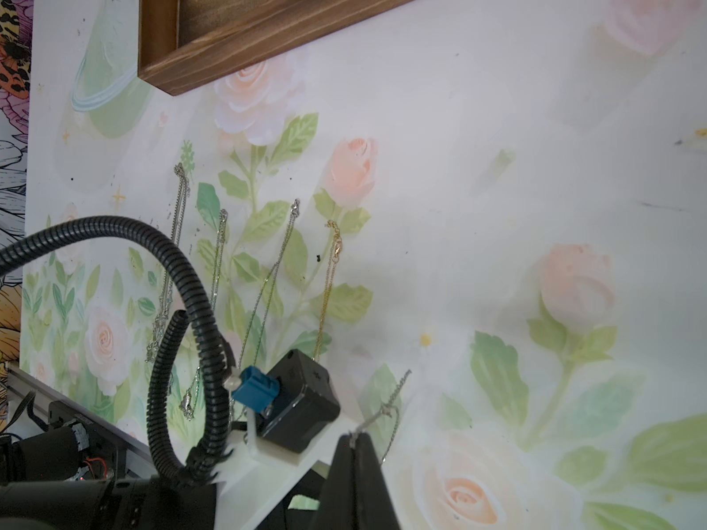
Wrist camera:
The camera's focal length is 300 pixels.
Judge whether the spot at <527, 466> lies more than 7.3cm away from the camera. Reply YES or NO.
YES.
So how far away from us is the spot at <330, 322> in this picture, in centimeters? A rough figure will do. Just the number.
23
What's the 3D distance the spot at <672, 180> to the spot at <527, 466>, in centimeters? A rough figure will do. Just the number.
16
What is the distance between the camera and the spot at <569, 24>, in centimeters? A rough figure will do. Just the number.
17
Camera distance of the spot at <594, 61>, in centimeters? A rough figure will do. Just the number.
17
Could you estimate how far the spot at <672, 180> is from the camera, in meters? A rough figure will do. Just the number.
0.15
